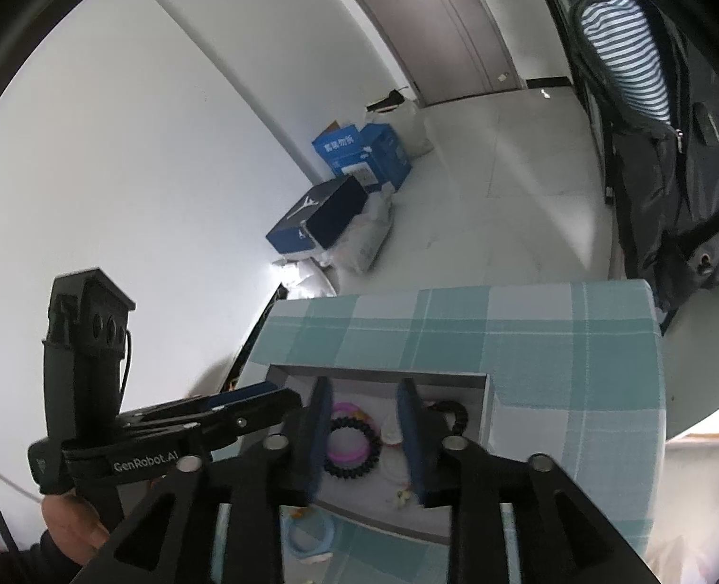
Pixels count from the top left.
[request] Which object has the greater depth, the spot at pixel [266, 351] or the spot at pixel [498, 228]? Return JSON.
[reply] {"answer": "spot at pixel [498, 228]"}
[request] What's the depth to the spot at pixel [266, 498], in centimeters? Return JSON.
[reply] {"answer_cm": 5.3}
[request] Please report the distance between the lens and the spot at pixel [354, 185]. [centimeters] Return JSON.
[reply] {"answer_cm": 107.8}
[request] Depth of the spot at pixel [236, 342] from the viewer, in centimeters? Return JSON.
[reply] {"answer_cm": 103.4}
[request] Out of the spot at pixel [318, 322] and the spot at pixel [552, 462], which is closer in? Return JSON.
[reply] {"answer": "spot at pixel [552, 462]"}
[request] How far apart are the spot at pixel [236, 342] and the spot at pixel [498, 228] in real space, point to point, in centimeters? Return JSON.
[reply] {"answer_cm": 101.5}
